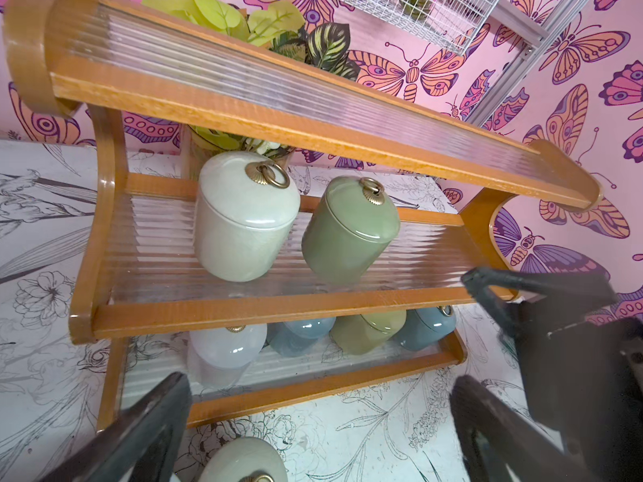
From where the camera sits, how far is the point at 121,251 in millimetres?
209

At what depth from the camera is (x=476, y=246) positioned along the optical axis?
42.5 cm

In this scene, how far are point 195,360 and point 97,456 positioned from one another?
22.4cm

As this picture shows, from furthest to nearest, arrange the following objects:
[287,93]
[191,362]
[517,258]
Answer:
[517,258]
[191,362]
[287,93]

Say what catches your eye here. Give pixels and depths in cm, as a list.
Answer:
- white canister (227, 348): 25.4 cm

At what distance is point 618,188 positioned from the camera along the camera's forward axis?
55.6 centimetres

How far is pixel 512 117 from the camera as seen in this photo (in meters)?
0.723

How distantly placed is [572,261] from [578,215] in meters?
0.101

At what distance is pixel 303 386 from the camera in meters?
0.342

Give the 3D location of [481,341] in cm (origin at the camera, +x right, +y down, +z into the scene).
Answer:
(30.9, 18.1, 52.2)

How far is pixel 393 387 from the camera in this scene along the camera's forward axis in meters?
0.399

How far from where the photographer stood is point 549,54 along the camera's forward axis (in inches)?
25.13

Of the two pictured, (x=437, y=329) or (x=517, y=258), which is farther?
(x=517, y=258)

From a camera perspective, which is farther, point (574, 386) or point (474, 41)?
point (474, 41)

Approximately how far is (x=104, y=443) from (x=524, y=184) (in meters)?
0.313

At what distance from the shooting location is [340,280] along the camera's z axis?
26.5cm

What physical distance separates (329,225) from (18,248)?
38.1cm

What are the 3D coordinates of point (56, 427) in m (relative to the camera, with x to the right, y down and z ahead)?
(-0.244, 0.162, 0.251)
